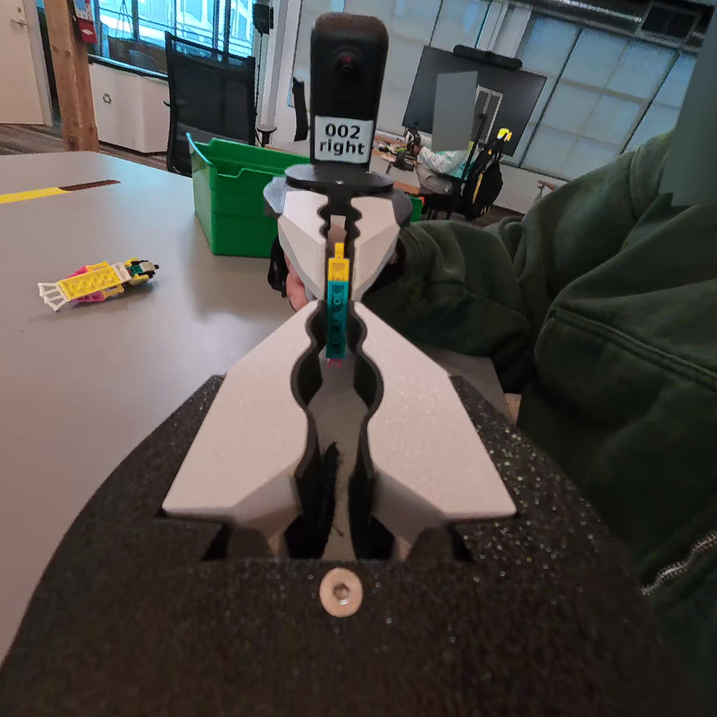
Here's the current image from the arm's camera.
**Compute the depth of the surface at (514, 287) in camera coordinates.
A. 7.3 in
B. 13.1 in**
B

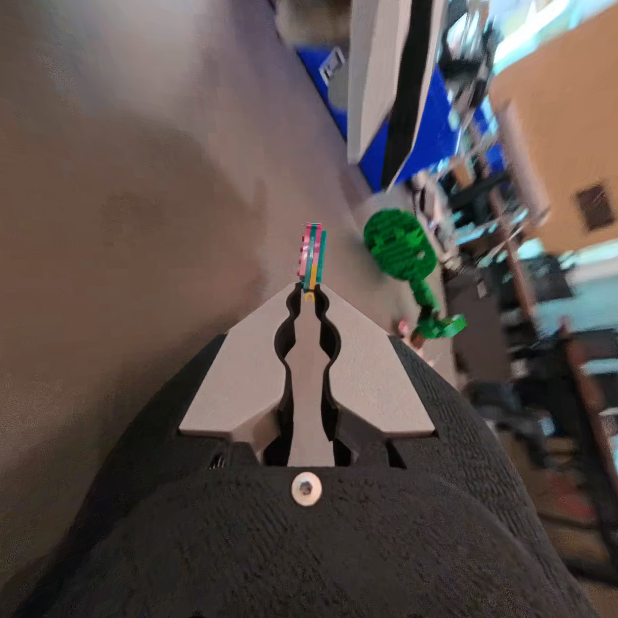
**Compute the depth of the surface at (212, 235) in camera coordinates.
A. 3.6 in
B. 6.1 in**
B

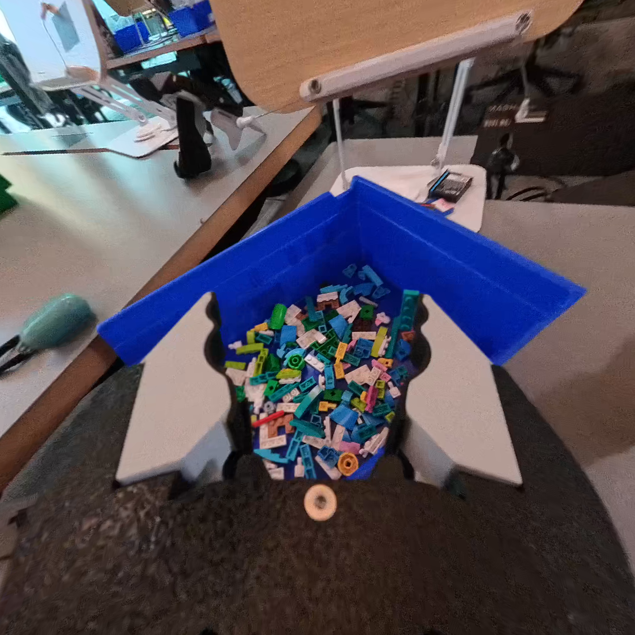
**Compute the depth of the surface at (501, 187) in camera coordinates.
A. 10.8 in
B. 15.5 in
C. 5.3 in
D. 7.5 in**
B

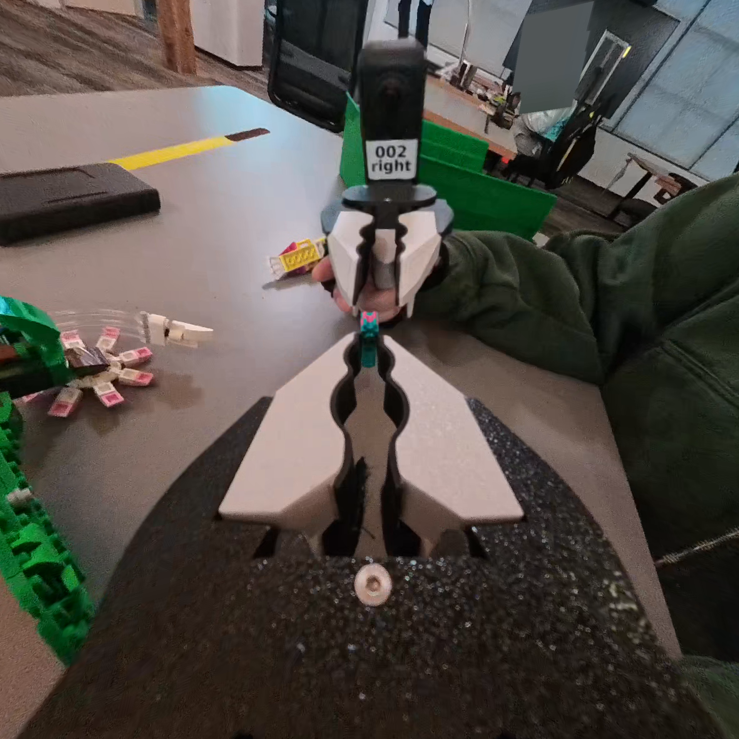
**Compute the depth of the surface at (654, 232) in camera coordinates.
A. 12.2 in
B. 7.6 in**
A

